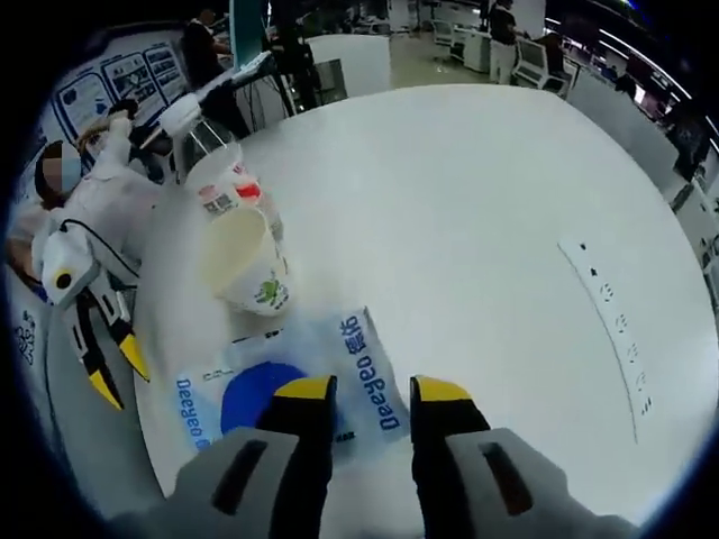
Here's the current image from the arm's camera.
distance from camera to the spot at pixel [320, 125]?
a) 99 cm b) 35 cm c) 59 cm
b) 35 cm
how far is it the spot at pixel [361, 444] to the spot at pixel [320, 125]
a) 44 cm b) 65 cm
a) 44 cm
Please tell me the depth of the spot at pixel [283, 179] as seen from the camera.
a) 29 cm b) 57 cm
a) 29 cm
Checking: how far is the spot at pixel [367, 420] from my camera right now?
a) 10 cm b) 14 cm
b) 14 cm
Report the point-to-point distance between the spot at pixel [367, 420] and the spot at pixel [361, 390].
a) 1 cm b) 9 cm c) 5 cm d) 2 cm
d) 2 cm
